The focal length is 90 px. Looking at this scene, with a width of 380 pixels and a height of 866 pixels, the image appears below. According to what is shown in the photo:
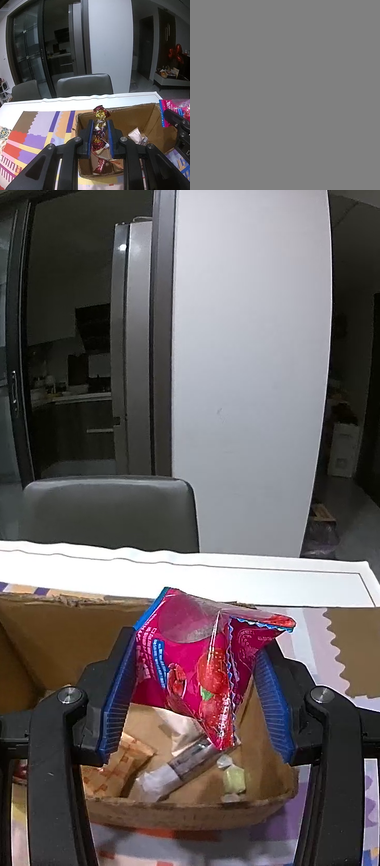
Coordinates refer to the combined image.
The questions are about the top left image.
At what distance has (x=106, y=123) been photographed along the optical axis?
4.53 inches

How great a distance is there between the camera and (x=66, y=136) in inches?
12.87

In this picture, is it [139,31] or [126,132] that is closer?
[126,132]

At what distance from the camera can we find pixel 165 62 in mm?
1786

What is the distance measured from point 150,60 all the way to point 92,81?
8.327ft

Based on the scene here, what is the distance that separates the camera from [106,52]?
111.8cm

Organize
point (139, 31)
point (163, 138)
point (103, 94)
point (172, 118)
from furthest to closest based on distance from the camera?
point (139, 31), point (103, 94), point (163, 138), point (172, 118)

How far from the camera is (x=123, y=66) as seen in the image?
123.1 centimetres

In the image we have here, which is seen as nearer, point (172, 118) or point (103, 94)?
point (172, 118)

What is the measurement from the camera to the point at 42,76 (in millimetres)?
1421

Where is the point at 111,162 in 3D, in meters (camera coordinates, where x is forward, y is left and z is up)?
(0.198, -0.045, -0.189)

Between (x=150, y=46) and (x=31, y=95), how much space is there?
299.7 cm

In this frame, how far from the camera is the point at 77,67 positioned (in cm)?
145.3

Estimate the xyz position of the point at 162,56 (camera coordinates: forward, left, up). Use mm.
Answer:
(1716, -1739, 1068)

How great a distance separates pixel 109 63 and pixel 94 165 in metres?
1.21

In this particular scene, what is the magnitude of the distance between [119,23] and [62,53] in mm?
2660

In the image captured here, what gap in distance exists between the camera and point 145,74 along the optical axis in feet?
8.56
